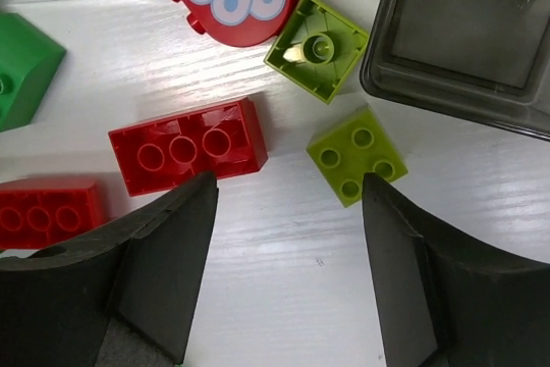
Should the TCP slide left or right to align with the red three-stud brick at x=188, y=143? left
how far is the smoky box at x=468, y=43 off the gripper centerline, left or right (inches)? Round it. right: 3
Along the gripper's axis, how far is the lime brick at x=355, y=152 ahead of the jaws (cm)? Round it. 2
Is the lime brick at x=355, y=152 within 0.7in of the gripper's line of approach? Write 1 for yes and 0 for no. 0
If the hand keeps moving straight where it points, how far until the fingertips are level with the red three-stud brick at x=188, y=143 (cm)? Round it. 3
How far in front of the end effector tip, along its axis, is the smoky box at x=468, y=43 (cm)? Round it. 6
